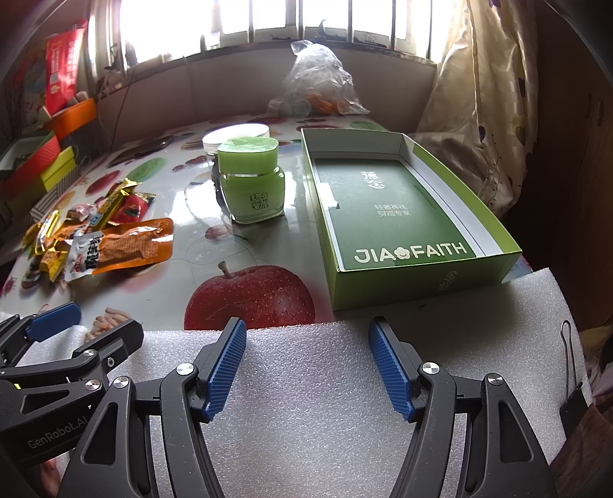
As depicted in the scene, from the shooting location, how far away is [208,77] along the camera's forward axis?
47.1 centimetres

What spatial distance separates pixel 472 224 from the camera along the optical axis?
179mm

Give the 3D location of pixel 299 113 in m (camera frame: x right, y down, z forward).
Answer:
(-0.015, -0.350, 0.484)

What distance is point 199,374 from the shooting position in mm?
70

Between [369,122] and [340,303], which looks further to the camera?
[369,122]

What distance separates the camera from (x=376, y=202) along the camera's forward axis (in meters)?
0.214

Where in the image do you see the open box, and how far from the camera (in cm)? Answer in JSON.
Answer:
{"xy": [406, 215], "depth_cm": 20.0}

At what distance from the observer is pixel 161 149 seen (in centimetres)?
38.2

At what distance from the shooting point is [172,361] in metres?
0.108

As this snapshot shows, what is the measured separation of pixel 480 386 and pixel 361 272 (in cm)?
7.7

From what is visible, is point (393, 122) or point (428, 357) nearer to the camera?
point (428, 357)

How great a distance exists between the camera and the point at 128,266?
0.158 meters

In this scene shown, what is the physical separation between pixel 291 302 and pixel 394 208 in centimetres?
13.4

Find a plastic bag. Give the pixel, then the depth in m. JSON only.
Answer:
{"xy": [318, 84], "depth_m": 0.421}

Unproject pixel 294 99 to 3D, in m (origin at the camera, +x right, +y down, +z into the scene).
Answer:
(-0.027, -0.385, 0.467)

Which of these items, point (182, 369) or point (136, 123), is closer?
point (182, 369)

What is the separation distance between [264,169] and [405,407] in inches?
6.59

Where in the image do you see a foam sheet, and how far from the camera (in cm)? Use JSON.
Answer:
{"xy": [326, 383], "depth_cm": 10.4}

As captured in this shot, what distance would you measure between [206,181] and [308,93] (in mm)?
371

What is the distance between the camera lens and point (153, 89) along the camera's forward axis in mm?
444
